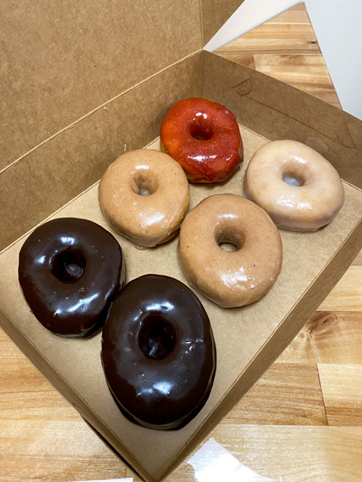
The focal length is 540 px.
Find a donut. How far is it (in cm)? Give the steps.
Location: (158, 352)
Edge pixels: (153, 275), (164, 429)
Size in the image = √((164 − 153)² + (429 − 275)²) = 154 px
Real size ≈ 10.2 cm
Distance from the camera = focal length × real size ÷ size in the image = 540 × 10.2 ÷ 154 = 35.8 cm
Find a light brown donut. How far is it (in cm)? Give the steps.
Location: (223, 263)
Edge pixels: (207, 198), (252, 302)
Size in the image = √((252 − 207)² + (302 − 198)²) = 113 px
Real size ≈ 8.5 cm
Distance from the camera = focal length × real size ÷ size in the image = 540 × 8.5 ÷ 113 = 40.6 cm
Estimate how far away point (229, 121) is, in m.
0.459
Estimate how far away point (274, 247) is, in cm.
40.3
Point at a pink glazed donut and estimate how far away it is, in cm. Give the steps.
Location: (294, 185)
Edge pixels: (252, 157), (336, 214)
Size in the image = √((336 − 252)² + (214 − 157)²) = 102 px
Real size ≈ 8.2 cm
Distance from the camera = focal length × real size ÷ size in the image = 540 × 8.2 ÷ 102 = 43.4 cm
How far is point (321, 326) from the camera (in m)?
0.389
